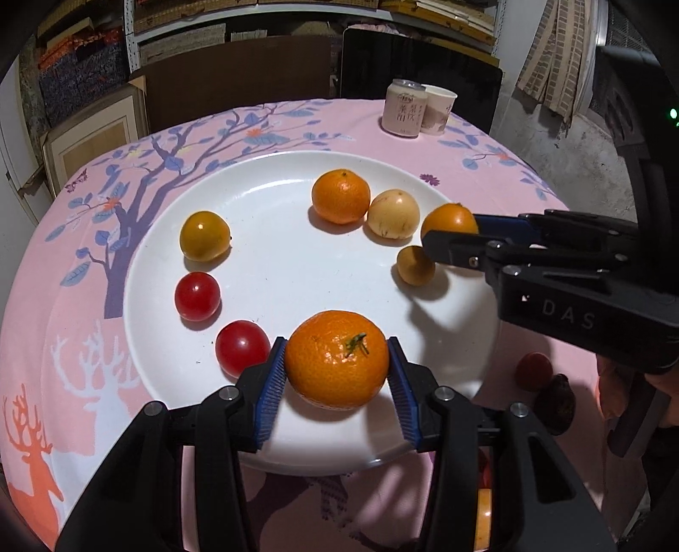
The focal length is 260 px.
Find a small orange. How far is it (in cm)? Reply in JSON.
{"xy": [340, 196], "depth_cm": 18.9}
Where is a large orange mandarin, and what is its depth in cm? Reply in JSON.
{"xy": [338, 353], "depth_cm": 9.8}
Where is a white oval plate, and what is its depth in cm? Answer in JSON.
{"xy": [291, 267], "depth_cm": 18.8}
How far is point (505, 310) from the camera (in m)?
0.077
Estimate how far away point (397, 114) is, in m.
0.338
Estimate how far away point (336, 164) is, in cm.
23.9
